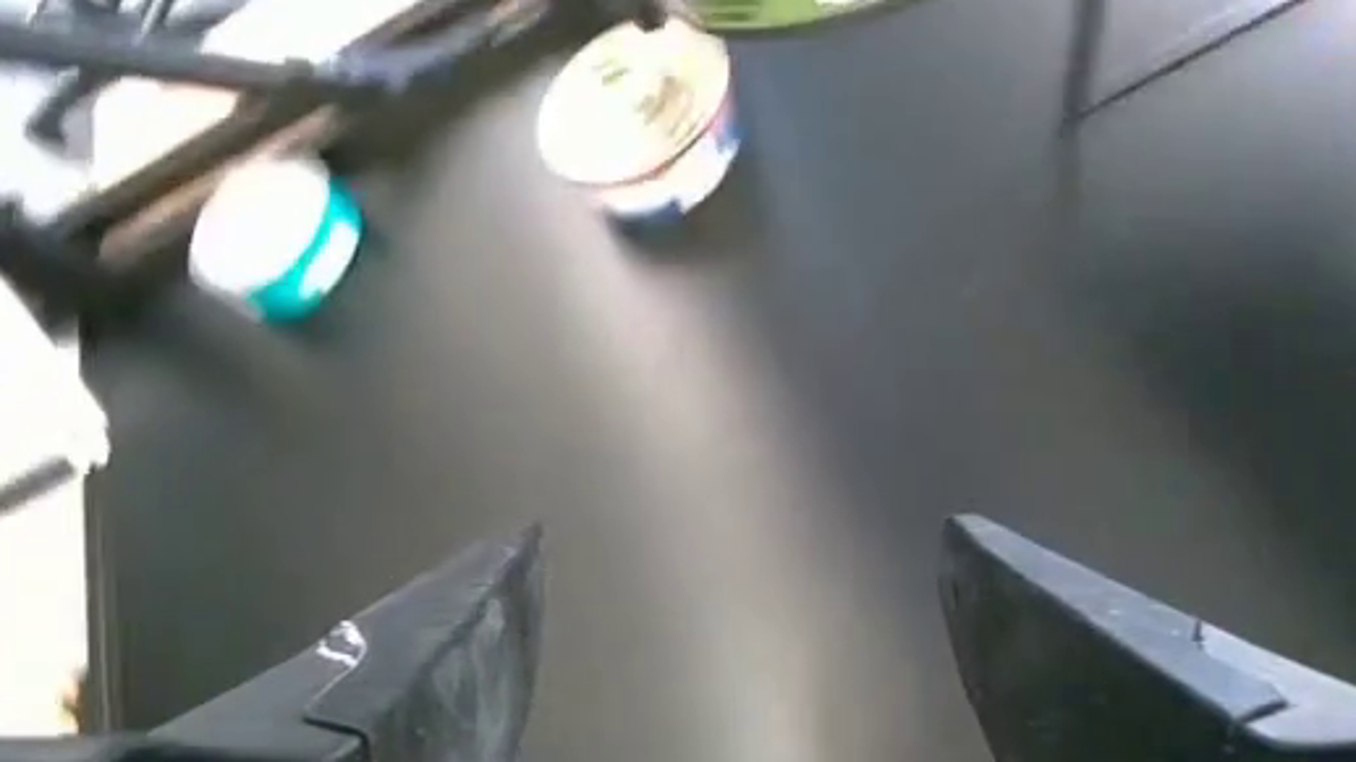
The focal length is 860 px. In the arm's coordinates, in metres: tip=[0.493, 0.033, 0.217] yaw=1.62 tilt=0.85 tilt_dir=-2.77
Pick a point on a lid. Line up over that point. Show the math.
Lid: at (637, 95)
Spot straight below the gripper: (927, 724)
Gap right in the picture ≈ -0.094 m
Gap up in the picture ≈ 0.267 m
Picture right, in the arm's axes = (cos(yaw), sin(yaw)) = (cos(1.62), sin(1.62)) = (-0.049, 0.999)
Picture up, in the arm's axes = (-sin(yaw), cos(yaw)) = (-0.999, -0.049)
Move = gap right × picture right + gap up × picture up = -0.094 × (-0.049, 0.999) + 0.267 × (-0.999, -0.049) = (-0.262, -0.107) m
New position = tip + move = (0.493, 0.033) + (-0.262, -0.107) = (0.231, -0.074) m
Length of the move = √((-0.262)² + (-0.107)²) = 0.283 m
Already lined up (within 0.02 m)? 0.283 ≥ 0.02, so no
